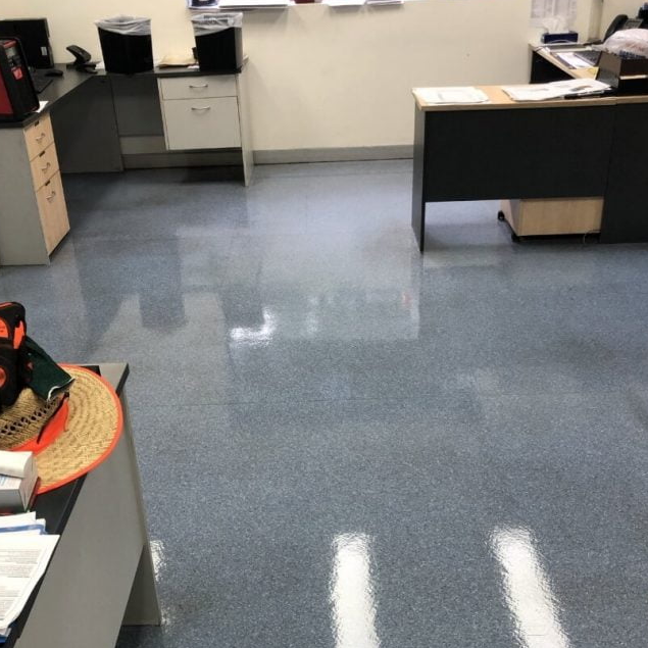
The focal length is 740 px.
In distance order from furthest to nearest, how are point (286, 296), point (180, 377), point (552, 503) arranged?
point (286, 296) > point (180, 377) > point (552, 503)

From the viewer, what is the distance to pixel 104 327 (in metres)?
3.40

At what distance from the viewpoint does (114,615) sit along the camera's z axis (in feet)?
5.17

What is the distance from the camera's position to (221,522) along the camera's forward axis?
224 cm

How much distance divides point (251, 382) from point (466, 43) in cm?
356

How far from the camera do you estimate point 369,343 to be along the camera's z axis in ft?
10.5

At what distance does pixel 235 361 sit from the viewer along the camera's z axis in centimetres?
309

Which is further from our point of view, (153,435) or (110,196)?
(110,196)

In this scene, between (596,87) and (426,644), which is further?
(596,87)

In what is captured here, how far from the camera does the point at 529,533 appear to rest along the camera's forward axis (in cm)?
217

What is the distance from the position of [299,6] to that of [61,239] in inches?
94.4

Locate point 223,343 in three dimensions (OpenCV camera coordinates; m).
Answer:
(-0.44, 0.08, 3.24)

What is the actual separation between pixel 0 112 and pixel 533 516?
3157 millimetres

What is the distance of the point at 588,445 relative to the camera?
2.54m

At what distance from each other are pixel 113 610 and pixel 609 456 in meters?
1.67

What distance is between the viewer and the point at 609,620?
6.21ft

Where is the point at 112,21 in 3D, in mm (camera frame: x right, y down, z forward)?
(-1372, -1962, 4800)

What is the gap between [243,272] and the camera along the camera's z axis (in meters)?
3.92

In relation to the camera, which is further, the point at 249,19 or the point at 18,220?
the point at 249,19

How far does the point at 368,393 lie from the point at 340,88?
10.9 feet

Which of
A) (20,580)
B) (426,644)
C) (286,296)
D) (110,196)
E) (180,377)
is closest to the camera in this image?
(20,580)

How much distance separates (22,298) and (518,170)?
2.62m

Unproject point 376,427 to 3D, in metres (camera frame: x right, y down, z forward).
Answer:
(0.18, 0.37, 2.65)
